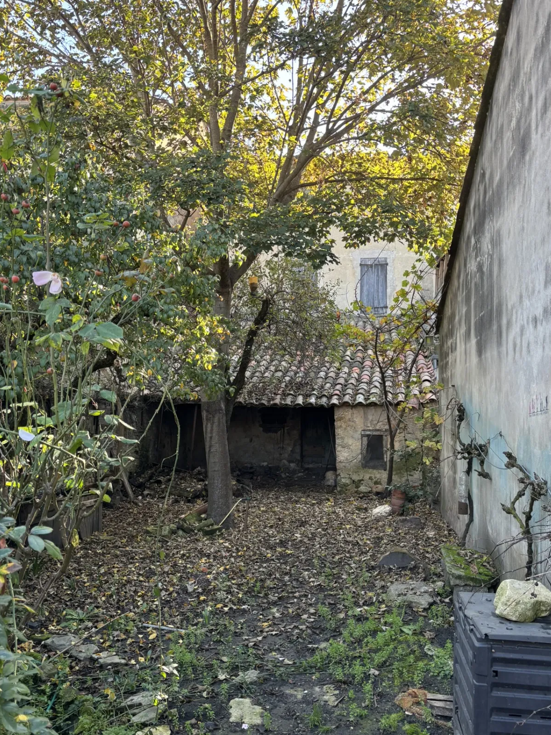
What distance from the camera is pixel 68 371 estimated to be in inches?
190

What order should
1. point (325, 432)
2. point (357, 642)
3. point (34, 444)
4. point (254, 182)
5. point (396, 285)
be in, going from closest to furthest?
1. point (34, 444)
2. point (357, 642)
3. point (254, 182)
4. point (325, 432)
5. point (396, 285)

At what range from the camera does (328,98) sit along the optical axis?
11.6 m

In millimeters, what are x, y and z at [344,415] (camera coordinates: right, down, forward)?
(1534, 1057, 14568)

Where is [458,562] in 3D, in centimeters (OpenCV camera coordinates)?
(181, 192, 647)

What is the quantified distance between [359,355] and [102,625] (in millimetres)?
12625

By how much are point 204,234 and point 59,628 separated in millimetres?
4647

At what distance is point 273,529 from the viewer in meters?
11.1

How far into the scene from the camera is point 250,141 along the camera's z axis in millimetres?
13174

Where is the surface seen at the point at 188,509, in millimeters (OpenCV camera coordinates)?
(-1650, 2683, 12481)

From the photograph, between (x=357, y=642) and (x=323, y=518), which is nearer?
(x=357, y=642)

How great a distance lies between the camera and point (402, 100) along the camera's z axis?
11.4 metres

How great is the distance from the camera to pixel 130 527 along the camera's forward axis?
10917 millimetres

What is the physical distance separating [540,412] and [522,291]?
1.13 m

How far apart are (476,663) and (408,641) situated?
2.86 metres

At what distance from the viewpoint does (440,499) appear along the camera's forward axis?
12.2m

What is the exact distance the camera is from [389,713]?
4433 millimetres

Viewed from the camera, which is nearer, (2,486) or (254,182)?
(2,486)

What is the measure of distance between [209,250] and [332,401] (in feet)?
23.0

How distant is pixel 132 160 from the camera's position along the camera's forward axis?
10.1 metres

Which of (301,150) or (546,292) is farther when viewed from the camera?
(301,150)

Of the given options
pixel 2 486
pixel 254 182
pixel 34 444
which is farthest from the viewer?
pixel 254 182

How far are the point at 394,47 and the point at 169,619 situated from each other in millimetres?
8783
